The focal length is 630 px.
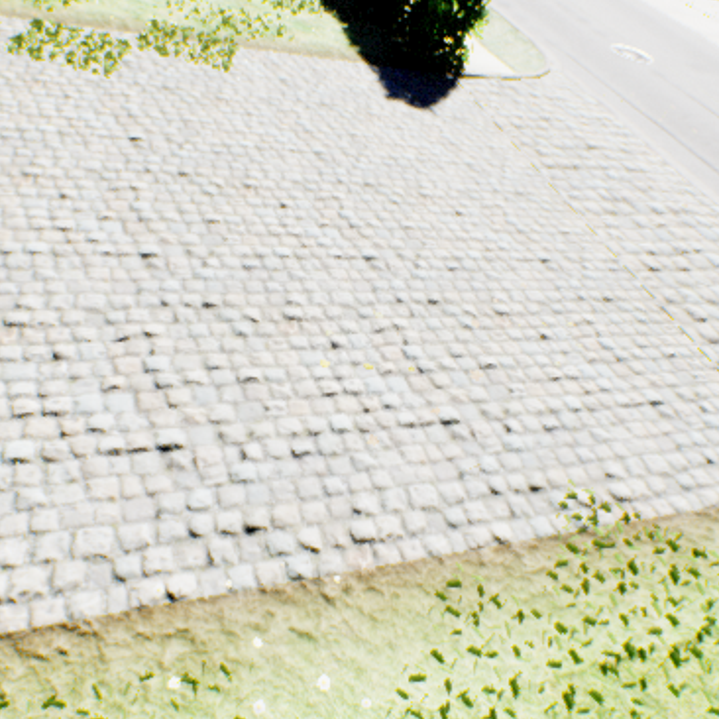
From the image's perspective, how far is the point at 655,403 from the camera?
22.1ft

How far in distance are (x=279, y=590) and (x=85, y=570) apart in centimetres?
129

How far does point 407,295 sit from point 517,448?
2.22 m

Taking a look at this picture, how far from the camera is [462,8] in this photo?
11584 millimetres

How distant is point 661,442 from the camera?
6.33 m

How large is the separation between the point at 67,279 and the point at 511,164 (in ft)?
23.9

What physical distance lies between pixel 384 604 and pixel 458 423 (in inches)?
77.4

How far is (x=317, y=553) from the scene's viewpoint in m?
4.61

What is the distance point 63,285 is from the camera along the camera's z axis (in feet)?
19.6

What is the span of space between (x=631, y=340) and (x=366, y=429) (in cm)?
382

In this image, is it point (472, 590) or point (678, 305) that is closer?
point (472, 590)

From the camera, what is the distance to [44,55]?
9191mm

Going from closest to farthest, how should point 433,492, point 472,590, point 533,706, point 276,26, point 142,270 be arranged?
1. point 533,706
2. point 472,590
3. point 433,492
4. point 142,270
5. point 276,26

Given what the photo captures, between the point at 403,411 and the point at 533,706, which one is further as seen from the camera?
the point at 403,411

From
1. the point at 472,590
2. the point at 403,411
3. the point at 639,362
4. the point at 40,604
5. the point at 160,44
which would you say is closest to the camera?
the point at 40,604

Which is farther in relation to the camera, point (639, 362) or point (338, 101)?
point (338, 101)

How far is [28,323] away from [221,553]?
279cm

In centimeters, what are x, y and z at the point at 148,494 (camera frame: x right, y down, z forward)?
(-155, 99, 463)

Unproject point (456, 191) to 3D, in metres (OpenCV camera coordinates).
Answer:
(1.42, -2.47, 9.21)

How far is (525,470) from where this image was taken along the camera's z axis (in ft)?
18.5

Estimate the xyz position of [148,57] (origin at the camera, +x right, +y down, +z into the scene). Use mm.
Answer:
(-3404, -4861, 10066)

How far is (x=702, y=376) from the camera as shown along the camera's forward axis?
7.31m

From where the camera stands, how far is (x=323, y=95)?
10.6m
